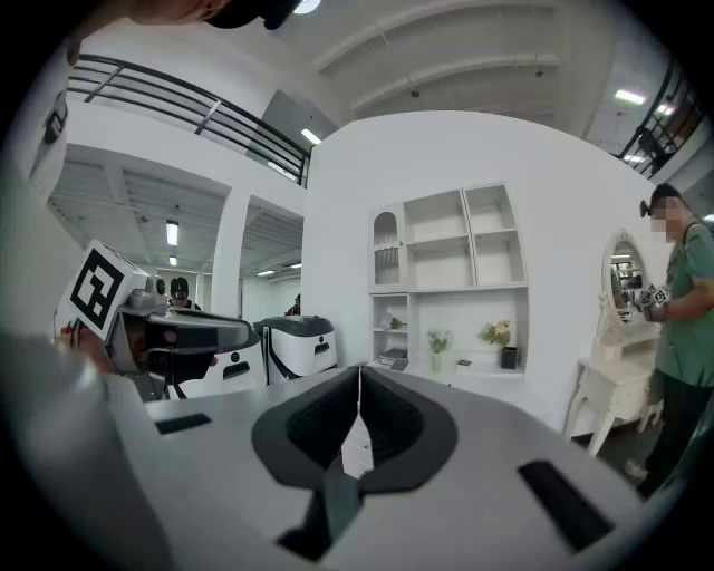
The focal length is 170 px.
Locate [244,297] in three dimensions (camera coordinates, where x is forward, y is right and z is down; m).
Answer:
(5.819, -4.518, 0.501)

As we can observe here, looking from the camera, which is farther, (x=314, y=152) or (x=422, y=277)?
(x=314, y=152)

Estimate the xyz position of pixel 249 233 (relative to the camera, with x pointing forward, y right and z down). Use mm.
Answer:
(2997, -2268, -1033)

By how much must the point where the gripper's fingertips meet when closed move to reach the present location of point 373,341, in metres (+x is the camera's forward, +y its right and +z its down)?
(1.065, 0.094, 0.359)

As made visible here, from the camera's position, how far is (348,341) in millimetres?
1580

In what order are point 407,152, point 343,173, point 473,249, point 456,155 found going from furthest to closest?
1. point 343,173
2. point 407,152
3. point 456,155
4. point 473,249

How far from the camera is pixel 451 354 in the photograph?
1076mm

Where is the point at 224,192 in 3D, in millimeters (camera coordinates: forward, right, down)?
(1430, -1504, -1018)

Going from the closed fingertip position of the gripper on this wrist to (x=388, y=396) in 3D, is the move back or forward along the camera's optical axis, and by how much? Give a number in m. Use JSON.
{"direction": "back", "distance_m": 0.029}

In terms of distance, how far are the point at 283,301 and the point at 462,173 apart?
582.9cm

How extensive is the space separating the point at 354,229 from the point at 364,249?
26.3cm

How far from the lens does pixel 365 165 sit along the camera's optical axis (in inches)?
65.39

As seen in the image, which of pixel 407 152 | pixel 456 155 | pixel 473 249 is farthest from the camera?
pixel 407 152

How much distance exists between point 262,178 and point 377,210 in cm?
155.1

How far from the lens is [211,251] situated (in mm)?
3249

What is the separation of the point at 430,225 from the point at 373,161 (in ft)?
3.415

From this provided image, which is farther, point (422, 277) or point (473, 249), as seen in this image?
point (422, 277)

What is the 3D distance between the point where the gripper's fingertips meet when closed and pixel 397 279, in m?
1.032

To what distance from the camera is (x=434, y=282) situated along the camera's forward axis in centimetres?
120.4

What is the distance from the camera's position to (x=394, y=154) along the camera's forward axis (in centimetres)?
146.6

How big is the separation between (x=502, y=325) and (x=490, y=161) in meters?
1.267

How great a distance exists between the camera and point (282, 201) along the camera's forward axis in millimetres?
1920

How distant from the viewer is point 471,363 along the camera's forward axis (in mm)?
959

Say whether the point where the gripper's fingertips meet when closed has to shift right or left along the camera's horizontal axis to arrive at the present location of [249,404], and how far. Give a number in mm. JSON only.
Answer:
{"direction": "left", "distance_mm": 38}

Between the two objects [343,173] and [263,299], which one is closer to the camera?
[343,173]

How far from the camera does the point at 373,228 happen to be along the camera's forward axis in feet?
4.063

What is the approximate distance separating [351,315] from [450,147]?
180.2 cm
